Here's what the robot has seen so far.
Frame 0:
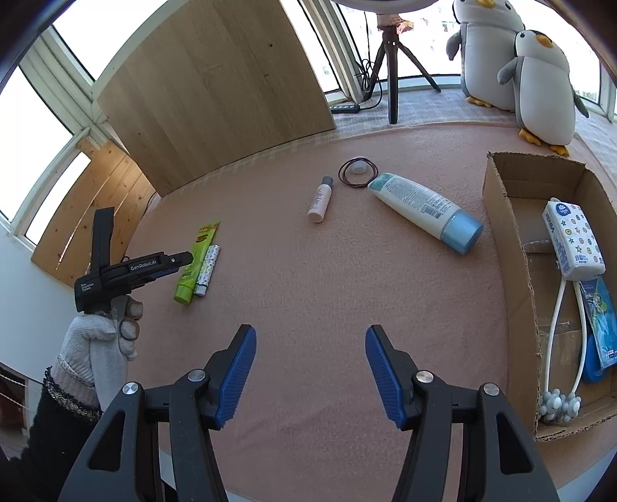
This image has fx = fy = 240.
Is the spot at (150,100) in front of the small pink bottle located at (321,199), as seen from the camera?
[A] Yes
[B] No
[B] No
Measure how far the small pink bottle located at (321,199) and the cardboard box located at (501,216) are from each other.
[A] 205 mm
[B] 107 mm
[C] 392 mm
[A] 205 mm
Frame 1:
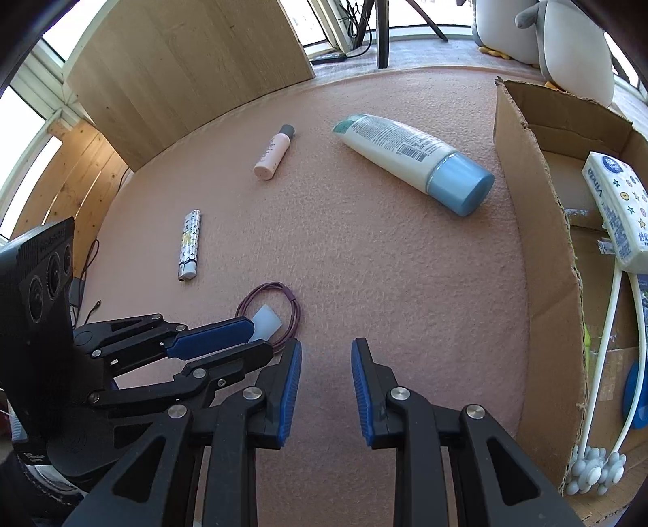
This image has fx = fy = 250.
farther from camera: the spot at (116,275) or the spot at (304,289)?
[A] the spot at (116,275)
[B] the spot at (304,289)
[A] the spot at (116,275)
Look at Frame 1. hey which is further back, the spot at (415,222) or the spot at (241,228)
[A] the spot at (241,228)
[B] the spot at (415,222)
[A] the spot at (241,228)
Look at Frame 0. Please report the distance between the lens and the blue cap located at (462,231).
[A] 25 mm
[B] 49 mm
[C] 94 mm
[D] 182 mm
[D] 182 mm
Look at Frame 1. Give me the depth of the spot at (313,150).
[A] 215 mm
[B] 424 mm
[A] 215 mm
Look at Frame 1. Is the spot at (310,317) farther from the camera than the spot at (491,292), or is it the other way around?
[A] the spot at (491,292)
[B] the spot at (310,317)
[B] the spot at (310,317)
